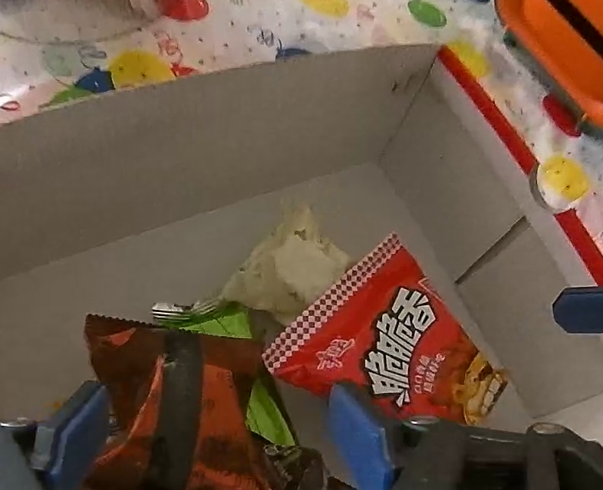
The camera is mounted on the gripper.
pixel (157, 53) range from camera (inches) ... 15.2
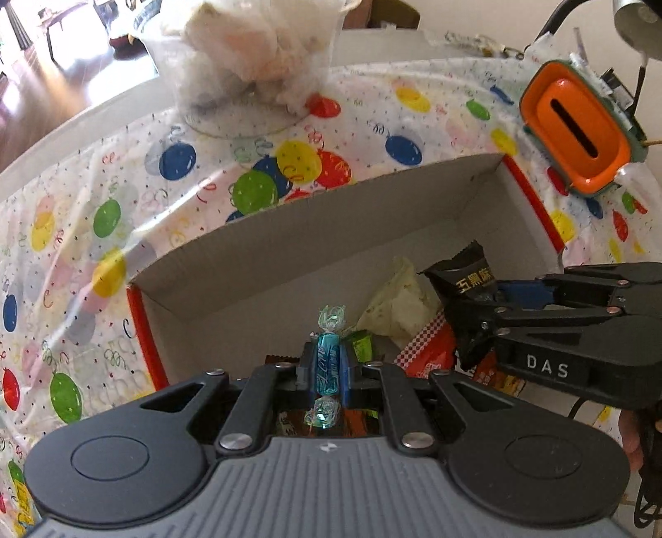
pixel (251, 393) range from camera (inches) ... 3.2
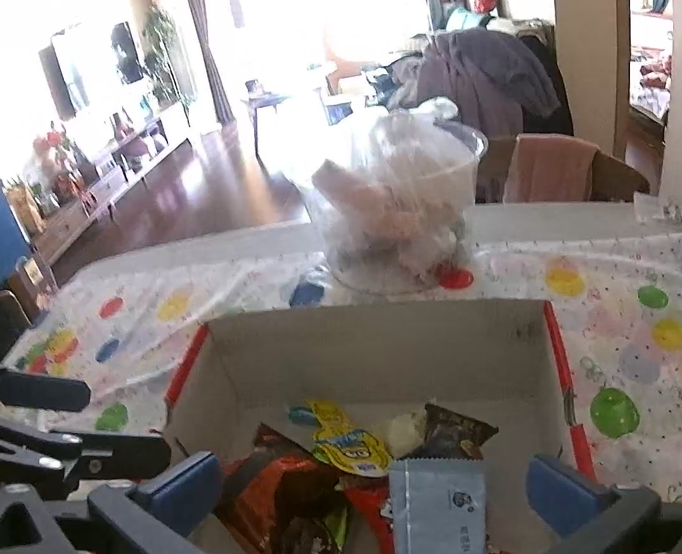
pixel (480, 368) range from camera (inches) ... 14.4
